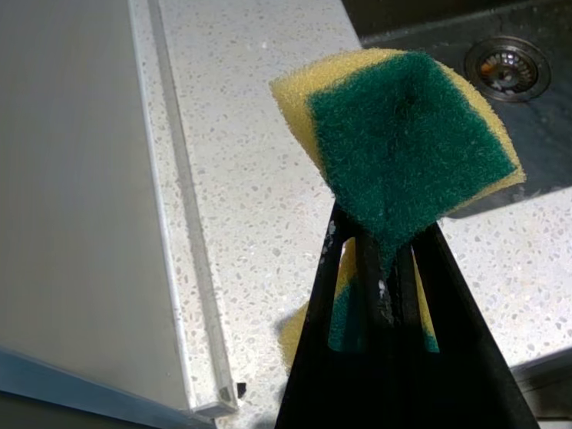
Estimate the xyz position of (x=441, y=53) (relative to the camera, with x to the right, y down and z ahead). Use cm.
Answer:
(22.1, -22.9, 69.0)

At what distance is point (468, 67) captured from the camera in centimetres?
67.5

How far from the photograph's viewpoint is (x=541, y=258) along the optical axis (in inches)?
10.51

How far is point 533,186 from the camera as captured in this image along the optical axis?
0.579 m

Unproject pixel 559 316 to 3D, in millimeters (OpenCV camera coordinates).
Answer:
(145, 54, 251)

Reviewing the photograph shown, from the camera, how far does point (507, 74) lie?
0.664m

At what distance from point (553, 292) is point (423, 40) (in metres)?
0.531

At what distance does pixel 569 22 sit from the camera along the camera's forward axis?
69.5 centimetres

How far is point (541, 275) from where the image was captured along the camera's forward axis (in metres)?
0.262

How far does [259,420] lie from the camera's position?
0.255 metres

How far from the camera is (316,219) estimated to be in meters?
0.304
